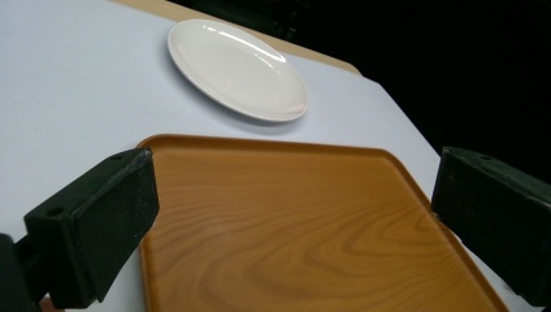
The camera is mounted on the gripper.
> How far back from the lens is the spot at (504, 186)? (Unit: metres) Leave out the unit.
0.069
> Let me know the depth of the spot at (231, 198). (Unit: metres) Leave out the unit.
0.242
> Distance from the spot at (367, 246) to the spot at (231, 198)? (Unit: metres) Leave out the unit.
0.150
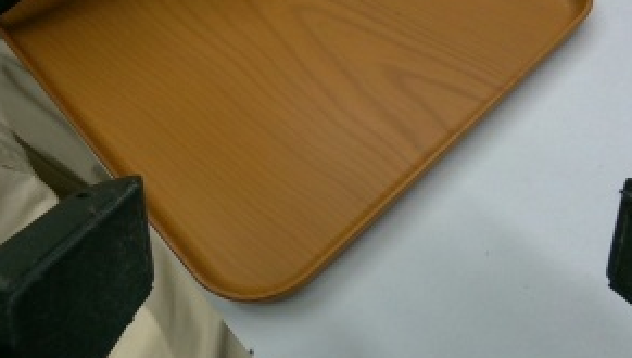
> How far back from the lens is the spot at (268, 280)? (Unit: metres) Leave out the unit.
0.204
> Let me know the depth of the spot at (163, 79). (Unit: metres) Leave out the unit.
0.277
> Distance from the spot at (268, 280) to the spot at (339, 68)? (Unit: metres) Leave out the unit.
0.124
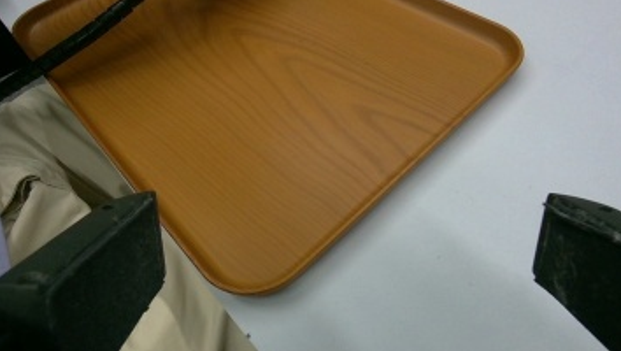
> How far back from the lens is the spot at (472, 330)? (Unit: metres) Leave out the unit.
0.177
> Let me know the depth of the spot at (146, 37). (Unit: metres) Leave out the unit.
0.337
> Distance from the spot at (472, 330) to the spot at (318, 95)? (Unit: metres) Leave out the unit.
0.175
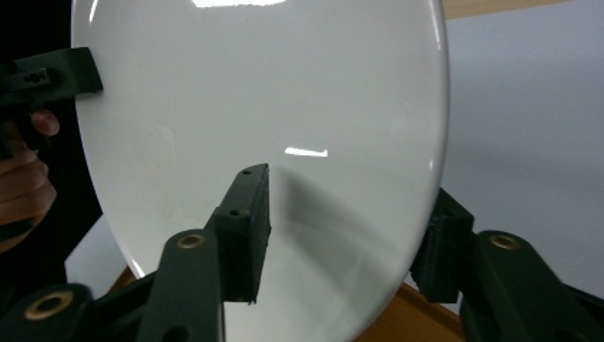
> How far back from the lens is the spot at (536, 100)? (Unit: metres) Leave out the unit.
0.193
> Let me know the depth of the spot at (238, 46). (Unit: metres) Leave out the unit.
0.109
> Distance from the spot at (238, 46) to the spot at (175, 244)? (Unit: metres) Leave out the unit.
0.073
